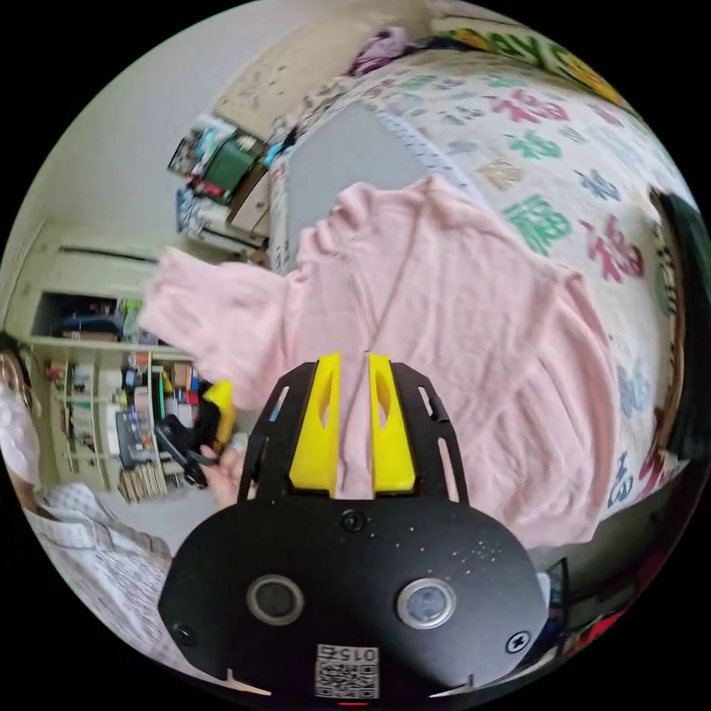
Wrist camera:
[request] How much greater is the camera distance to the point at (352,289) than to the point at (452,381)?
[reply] 14.8 centimetres.
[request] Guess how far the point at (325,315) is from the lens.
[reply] 54.6 centimetres.
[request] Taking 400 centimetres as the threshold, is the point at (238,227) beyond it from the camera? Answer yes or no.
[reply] No.
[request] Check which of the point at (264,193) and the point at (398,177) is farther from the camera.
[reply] The point at (264,193).
